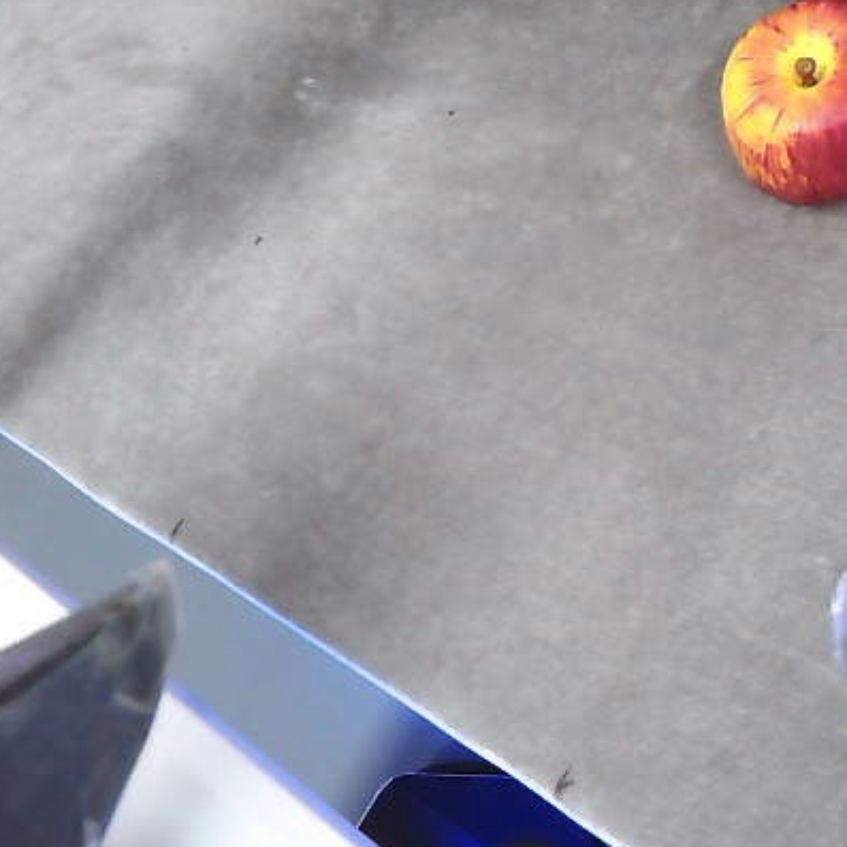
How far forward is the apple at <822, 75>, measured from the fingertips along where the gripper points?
The apple at <822, 75> is 25.0 cm ahead.
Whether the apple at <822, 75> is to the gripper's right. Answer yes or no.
yes
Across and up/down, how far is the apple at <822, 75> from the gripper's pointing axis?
You'd move 11.1 cm right and 6.0 cm up.
